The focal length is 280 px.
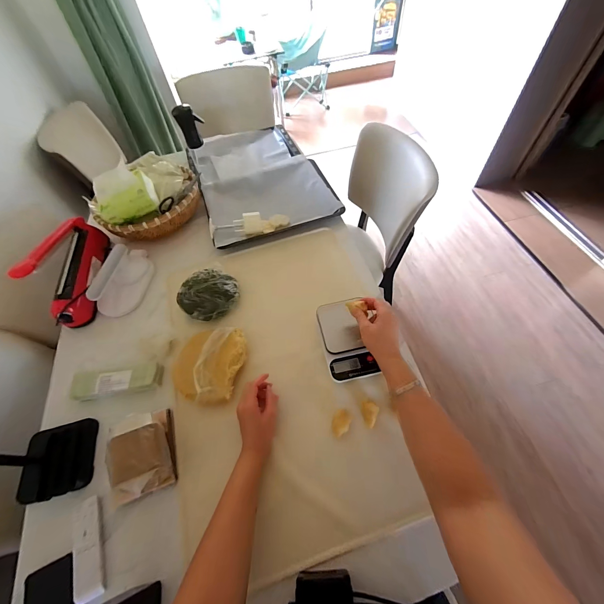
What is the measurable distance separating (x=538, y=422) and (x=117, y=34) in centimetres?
245.5

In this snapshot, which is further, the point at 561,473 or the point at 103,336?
the point at 561,473

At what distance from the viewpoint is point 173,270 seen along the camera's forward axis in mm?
762

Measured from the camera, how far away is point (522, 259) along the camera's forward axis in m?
1.53

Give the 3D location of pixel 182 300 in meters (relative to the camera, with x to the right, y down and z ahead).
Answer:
(-0.279, -0.004, 0.656)

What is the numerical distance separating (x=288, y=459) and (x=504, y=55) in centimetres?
227.6

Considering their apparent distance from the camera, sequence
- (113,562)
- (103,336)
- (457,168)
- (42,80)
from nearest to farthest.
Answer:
(113,562), (103,336), (42,80), (457,168)

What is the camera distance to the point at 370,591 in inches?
16.17

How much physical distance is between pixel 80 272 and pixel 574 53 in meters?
2.35

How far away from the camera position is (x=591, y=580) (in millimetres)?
861

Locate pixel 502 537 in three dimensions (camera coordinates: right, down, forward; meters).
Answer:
(0.210, 0.246, 0.294)

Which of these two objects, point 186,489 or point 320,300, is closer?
point 186,489

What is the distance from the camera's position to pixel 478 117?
1.79m

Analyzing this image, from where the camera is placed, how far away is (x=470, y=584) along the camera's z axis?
0.979 ft

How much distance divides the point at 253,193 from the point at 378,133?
1.523 ft

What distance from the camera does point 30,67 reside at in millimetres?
1150

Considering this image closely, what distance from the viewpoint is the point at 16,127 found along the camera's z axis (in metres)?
1.12

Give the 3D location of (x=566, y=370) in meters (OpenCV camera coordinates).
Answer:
(1.156, 0.298, 1.232)

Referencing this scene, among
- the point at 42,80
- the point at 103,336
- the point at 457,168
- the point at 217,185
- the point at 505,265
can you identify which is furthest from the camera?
the point at 457,168

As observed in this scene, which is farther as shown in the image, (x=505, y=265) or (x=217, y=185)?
(x=505, y=265)

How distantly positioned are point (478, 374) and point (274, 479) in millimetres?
1088

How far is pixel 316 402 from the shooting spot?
1.887ft

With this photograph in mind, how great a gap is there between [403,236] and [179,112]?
28.69 inches
